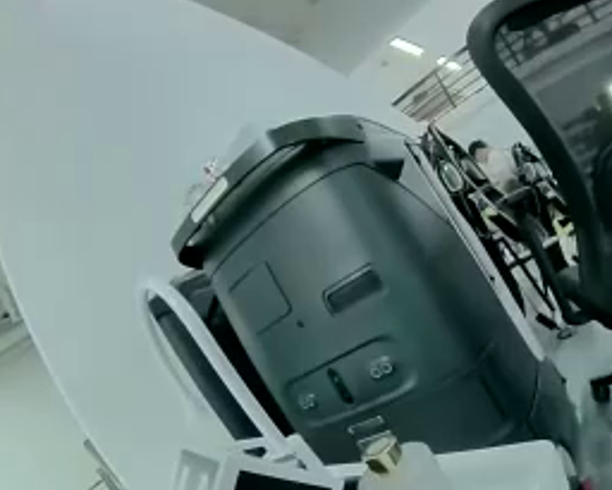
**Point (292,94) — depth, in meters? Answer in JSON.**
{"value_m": 3.029}

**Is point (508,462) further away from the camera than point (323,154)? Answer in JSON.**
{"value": false}

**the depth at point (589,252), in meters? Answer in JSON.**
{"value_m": 0.561}

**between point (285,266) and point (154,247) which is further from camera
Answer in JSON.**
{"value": "point (154,247)"}

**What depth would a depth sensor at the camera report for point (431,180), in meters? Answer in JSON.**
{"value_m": 0.890}

